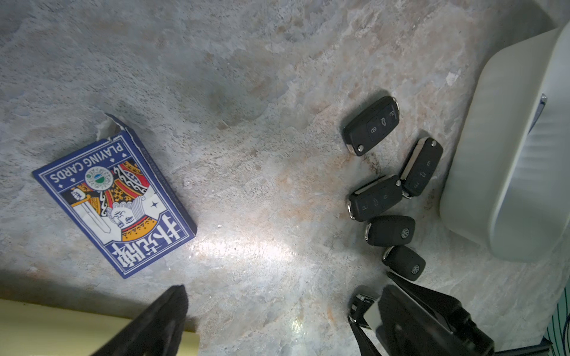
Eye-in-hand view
Query: fingertips to the blue playing-card box at <113, 203> under 0.2 m?
(A) No (B) Yes
Result: (B) Yes
Query: Is the target, the white storage box at <505, 153>, left or right of where the fingers are?
(A) left (B) right
Result: (B) right
Query: How far does the arm still need to advance before the fingertips are even with the white storage box at <505, 153>?
(A) 0.130 m (B) 0.195 m
Result: (A) 0.130 m
